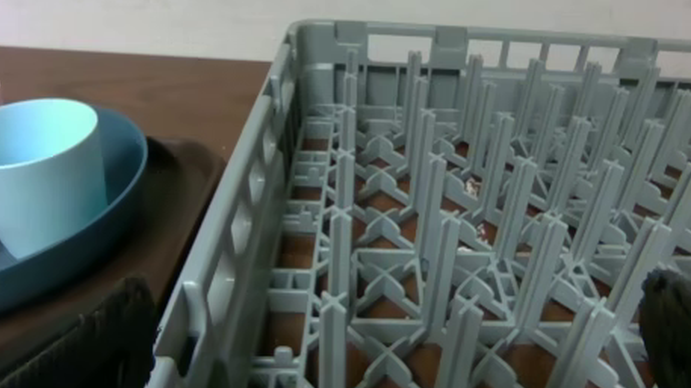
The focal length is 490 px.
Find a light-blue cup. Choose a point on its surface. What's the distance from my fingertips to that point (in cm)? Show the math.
Where the fingertips would meet: at (386, 316), depth: about 9.5 cm
Light-blue cup: at (30, 133), depth: about 30.6 cm
Forward = object depth - fingertip depth = 30.6 - 9.5 = 21.1 cm
Right of the fingertips: about -22.4 cm
Down from the fingertips: about -3.7 cm
Total distance = sqrt(forward^2 + right^2 + down^2) = sqrt(21.1^2 + (-22.4)^2 + (-3.7)^2) = 31.0 cm
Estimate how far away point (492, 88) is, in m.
0.318
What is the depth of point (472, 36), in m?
0.324
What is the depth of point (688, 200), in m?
0.253
